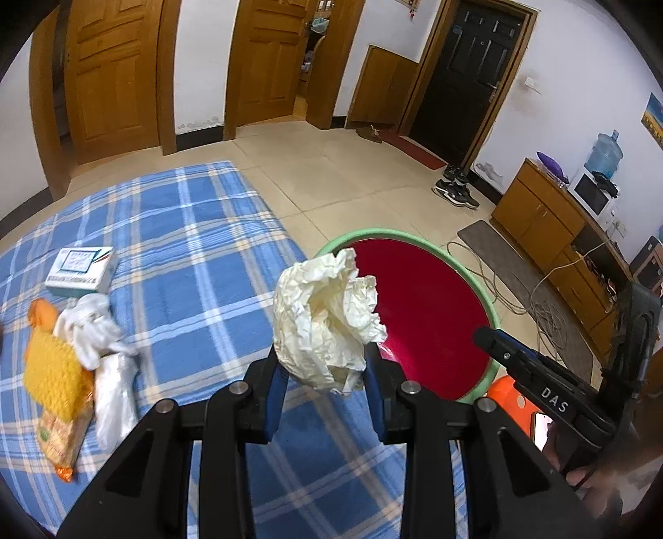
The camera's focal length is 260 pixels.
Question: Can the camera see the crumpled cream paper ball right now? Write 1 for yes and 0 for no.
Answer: 1

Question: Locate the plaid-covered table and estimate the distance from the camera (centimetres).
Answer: 199,231, 24.1 cm

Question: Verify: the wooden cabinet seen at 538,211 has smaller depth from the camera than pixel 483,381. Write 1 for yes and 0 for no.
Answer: 0

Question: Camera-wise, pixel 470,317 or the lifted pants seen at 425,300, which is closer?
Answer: I can't find the lifted pants in this picture.

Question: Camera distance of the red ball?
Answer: I can't spot any red ball.

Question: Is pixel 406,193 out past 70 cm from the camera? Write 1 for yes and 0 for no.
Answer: 1

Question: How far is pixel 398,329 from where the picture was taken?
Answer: ~46.6 cm

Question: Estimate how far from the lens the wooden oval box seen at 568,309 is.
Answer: I can't tell, because I don't see any wooden oval box.

